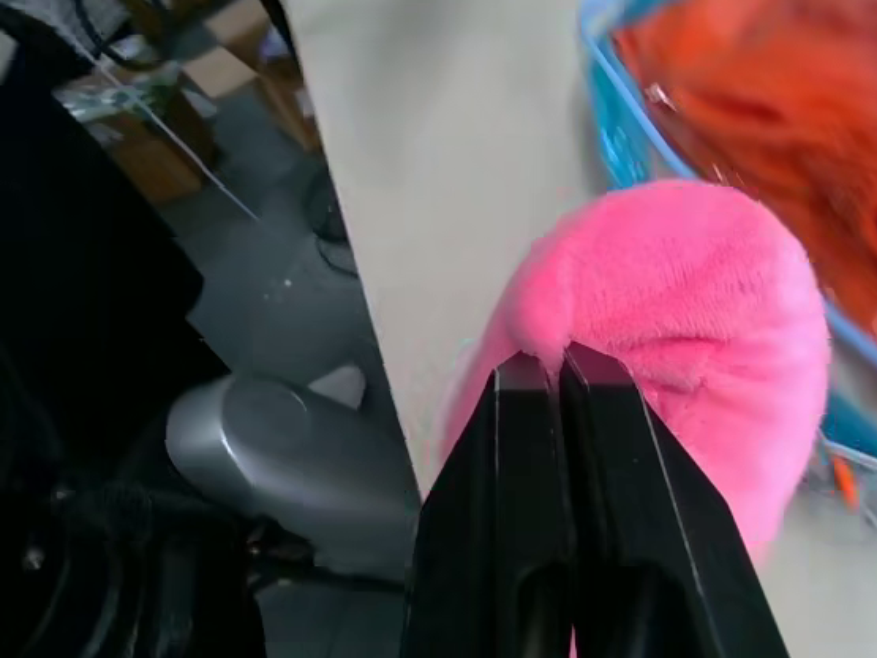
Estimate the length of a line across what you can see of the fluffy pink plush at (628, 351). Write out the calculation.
Real size ≈ 5.9 cm
Edge pixels: (487, 324), (825, 390)
Size in the image = √((825 − 487)² + (390 − 324)²) = 344 px
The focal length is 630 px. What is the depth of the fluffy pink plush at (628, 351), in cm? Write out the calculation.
Distance = focal length × real size ÷ size in the image = 630 × 5.9 ÷ 344 = 10.8 cm
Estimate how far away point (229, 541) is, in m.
0.360
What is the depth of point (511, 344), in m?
0.101
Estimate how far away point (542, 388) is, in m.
0.080
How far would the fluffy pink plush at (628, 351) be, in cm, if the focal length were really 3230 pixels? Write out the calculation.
Distance = focal length × real size ÷ size in the image = 3230 × 5.9 ÷ 344 = 55.4 cm
